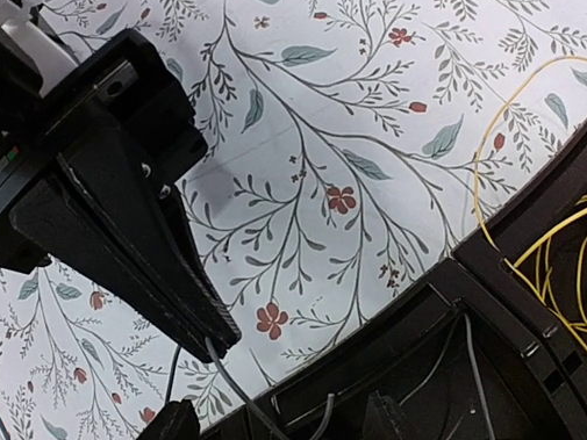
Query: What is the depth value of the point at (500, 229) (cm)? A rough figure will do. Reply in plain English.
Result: In camera coordinates, the point at (500, 229) has a depth of 16 cm.
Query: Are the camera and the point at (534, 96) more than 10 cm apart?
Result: yes
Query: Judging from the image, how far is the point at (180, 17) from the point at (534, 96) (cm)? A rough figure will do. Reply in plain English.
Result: The point at (534, 96) lies at a distance from the point at (180, 17) of about 24 cm.
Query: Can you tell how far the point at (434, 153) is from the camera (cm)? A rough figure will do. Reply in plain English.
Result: The range from the camera to the point at (434, 153) is 21 cm.
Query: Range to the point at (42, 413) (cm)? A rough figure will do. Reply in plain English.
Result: The distance from the camera to the point at (42, 413) comes out to 23 cm.
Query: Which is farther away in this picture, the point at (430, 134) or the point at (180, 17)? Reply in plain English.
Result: Depth comparison of the point at (430, 134) and the point at (180, 17): the farther is the point at (180, 17).
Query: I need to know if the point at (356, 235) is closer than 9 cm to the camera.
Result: no
